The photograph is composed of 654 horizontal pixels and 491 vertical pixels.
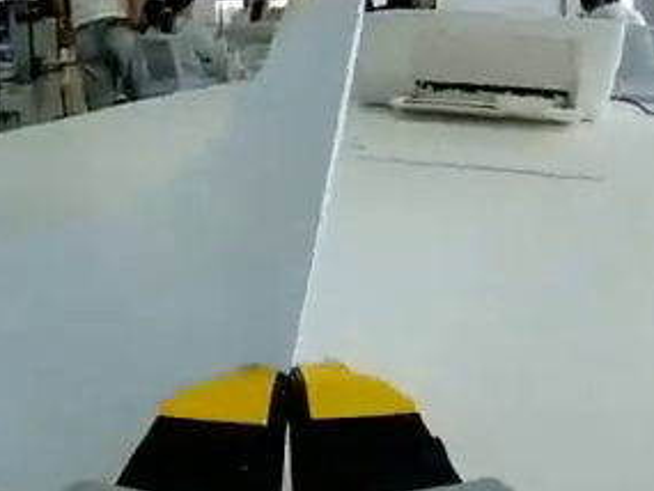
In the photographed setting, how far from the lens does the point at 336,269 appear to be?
0.800ft

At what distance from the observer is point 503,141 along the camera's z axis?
0.50m

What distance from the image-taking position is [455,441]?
136mm

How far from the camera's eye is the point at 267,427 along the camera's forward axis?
0.296 ft

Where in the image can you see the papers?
(239,212)

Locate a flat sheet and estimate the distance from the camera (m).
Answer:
(478, 147), 0.472 m

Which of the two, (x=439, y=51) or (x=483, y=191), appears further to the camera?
(x=439, y=51)

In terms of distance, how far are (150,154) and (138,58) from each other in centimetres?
234.7

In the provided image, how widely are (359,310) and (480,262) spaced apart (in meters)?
0.08

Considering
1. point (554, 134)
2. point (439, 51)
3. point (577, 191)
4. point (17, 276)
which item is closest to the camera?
point (17, 276)

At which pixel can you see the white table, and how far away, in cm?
(652, 281), 20.9 cm

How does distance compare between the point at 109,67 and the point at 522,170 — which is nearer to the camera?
the point at 522,170

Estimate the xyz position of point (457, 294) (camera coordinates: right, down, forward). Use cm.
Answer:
(6.0, 2.4, 21.7)

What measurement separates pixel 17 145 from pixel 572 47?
2.495 feet

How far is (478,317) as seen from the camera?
199 millimetres

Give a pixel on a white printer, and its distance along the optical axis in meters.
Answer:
[492, 63], 0.649 meters

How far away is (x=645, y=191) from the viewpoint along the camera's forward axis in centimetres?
33.5

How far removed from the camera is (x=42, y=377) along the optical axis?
15.2cm

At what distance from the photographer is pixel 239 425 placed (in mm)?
89

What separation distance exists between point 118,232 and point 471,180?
269 mm

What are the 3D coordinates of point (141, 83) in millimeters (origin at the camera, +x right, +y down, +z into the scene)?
(-1059, -897, 2485)
